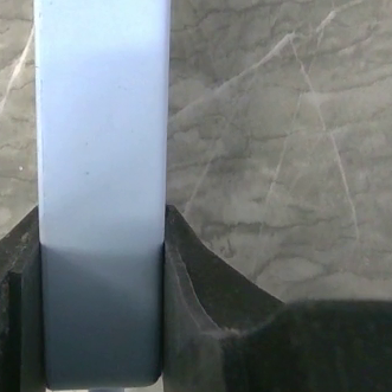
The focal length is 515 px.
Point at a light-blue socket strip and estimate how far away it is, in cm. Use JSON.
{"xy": [103, 45], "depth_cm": 10.7}
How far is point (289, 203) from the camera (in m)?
0.167
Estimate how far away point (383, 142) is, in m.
0.162
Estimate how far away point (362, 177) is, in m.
0.163
